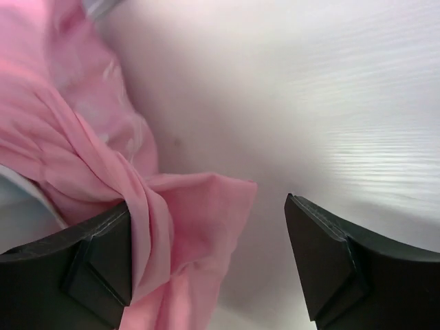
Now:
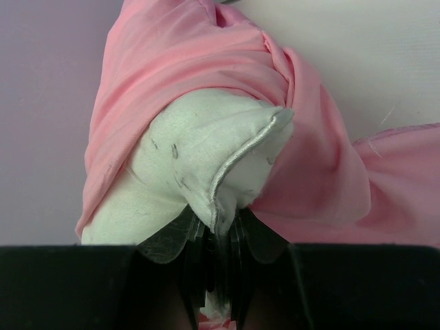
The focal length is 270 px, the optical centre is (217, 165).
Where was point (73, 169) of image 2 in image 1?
out of view
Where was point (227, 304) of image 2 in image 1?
moved
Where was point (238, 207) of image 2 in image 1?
on the gripper
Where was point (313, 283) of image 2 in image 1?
on the gripper
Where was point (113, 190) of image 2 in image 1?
out of view
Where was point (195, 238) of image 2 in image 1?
on the gripper
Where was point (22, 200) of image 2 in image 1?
out of view
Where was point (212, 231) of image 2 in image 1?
moved
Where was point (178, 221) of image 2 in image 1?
on the gripper
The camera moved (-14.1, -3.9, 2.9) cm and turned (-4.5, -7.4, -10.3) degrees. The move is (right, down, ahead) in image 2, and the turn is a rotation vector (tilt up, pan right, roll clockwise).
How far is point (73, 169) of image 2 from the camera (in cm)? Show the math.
Match in image 1: out of view, so can't triangulate
Estimated depth: about 62.1 cm
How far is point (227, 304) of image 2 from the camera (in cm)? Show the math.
Match in image 1: it moved, so can't triangulate
Estimated depth: about 9.6 cm
